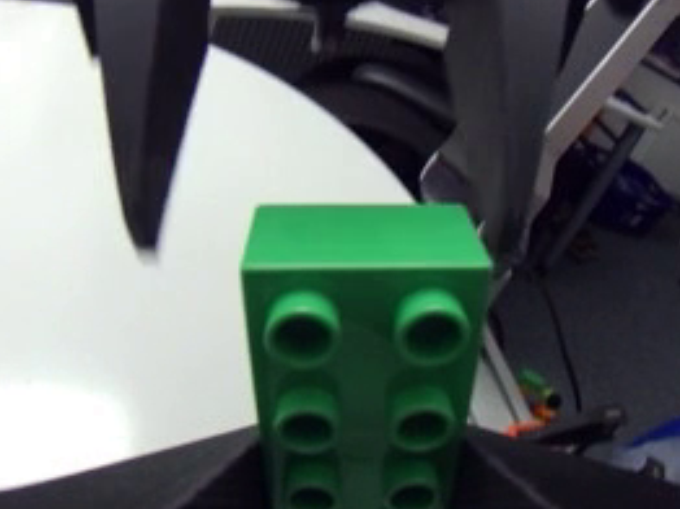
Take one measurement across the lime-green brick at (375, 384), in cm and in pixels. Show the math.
True span: about 3.2 cm
Edges: (255, 384), (471, 384)
Span in the image = 471 - 255 = 216 px
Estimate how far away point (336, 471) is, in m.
0.092
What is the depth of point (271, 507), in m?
0.098
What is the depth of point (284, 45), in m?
1.021
